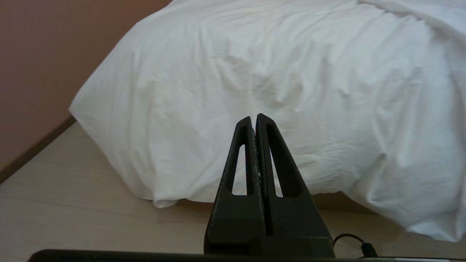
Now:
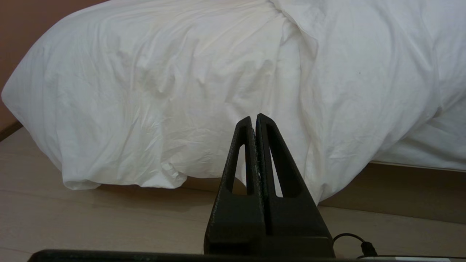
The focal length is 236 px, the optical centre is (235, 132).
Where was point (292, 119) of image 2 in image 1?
[445, 132]
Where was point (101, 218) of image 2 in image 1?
[171, 234]
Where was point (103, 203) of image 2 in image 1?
[170, 218]
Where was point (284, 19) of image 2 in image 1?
[423, 21]
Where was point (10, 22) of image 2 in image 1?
[49, 25]
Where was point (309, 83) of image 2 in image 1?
out of view
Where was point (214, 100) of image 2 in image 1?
[359, 112]
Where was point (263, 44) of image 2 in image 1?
[407, 50]
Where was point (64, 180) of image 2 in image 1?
[157, 199]
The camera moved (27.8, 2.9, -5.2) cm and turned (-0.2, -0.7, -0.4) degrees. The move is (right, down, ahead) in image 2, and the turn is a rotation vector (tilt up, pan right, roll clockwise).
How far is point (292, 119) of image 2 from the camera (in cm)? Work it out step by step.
Same point in image 1: (445, 132)
Lens distortion: small
Corrected for the turn = (445, 132) rotated by (0.2, 0.7, 0.4) degrees = (450, 133)
Shift in x = 450 − 292 = 158 px
Pixels from centre = 450 − 235 = 215 px
Depth = (focal length × move right − pixels from centre × move ahead) / shift = (236 × 27.8 − 215 × (-5.2)) / 158 = (6560.8 − (-1118)) / 158 = 7678.8 / 158 = 48.6 cm
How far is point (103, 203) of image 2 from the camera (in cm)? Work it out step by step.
Same point in image 1: (170, 218)
Lens distortion: small
Corrected for the turn = (170, 218) rotated by (0.2, 0.7, 0.4) degrees = (173, 216)
Shift in x = 173 − 103 = 70 px
Pixels from centre = 173 − 235 = -62 px
Depth = (focal length × move right − pixels from centre × move ahead) / shift = (236 × 27.8 − (-62) × (-5.2)) / 70 = (6560.8 − 322.4) / 70 = 6238.4 / 70 = 89.1 cm
